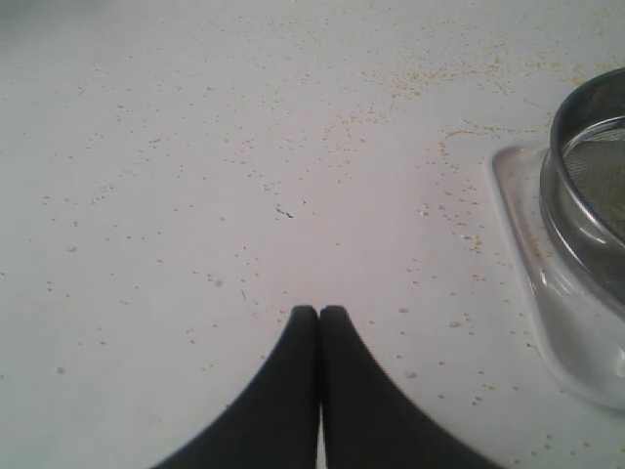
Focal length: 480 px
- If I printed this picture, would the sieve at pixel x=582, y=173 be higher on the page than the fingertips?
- Yes
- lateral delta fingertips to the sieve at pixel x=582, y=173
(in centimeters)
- Right 18.2 centimetres
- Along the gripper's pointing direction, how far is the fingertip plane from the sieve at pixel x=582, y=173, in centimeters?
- Around 21.6 centimetres
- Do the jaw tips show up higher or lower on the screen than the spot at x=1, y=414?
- Higher
